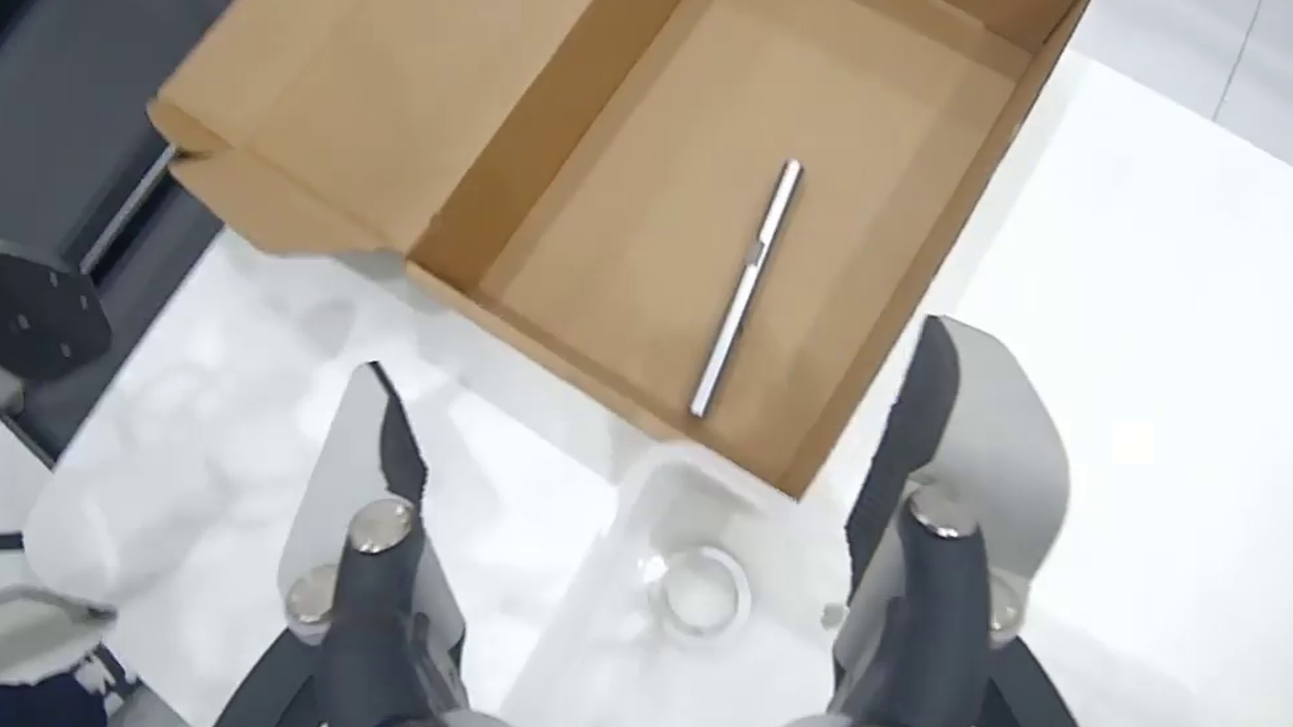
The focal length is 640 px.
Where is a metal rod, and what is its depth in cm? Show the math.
Location: (750, 277)
Endpoints: (696, 418), (797, 161)
Apparent size = sqrt((797 - 696)**2 + (418 - 161)**2) = 276 px
True size ~ 15.2 cm
Distance = focal length * true size / apparent size = 640 * 15.2 / 276 = 35.2 cm
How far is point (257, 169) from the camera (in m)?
0.357
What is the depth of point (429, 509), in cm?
33.6
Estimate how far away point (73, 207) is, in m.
0.584
